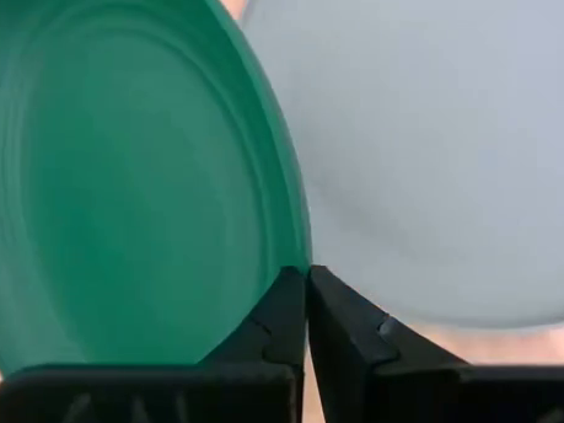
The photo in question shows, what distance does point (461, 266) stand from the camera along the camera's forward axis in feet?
0.712

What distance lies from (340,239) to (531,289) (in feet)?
0.327

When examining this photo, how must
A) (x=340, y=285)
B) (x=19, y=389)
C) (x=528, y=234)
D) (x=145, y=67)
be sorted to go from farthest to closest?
(x=528, y=234)
(x=145, y=67)
(x=340, y=285)
(x=19, y=389)

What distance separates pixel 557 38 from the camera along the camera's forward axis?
8.26 inches

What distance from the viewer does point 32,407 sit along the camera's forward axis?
0.113 ft

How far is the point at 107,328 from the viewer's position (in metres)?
0.165

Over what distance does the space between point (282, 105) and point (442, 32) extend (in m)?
0.095

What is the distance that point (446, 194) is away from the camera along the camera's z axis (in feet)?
0.713

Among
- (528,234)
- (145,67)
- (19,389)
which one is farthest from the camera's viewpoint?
(528,234)

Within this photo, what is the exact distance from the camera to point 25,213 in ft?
0.581

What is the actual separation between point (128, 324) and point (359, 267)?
0.126 metres

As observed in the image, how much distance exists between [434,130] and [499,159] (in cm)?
3.6

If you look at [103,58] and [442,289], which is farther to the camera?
[442,289]

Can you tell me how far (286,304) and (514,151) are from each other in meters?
0.184

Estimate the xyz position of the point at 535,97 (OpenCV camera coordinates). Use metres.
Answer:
(0.130, -0.059, 0.211)

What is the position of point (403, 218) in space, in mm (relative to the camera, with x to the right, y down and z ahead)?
(67, 4, 223)

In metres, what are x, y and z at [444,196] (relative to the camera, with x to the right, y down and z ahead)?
(0.087, -0.008, 0.217)

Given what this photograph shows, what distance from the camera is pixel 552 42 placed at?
0.210 m

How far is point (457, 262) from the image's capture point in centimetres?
21.8

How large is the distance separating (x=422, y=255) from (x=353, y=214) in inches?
1.70

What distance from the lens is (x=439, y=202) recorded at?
21.8 centimetres

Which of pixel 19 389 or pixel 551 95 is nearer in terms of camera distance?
pixel 19 389

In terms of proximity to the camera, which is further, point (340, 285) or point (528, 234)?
point (528, 234)
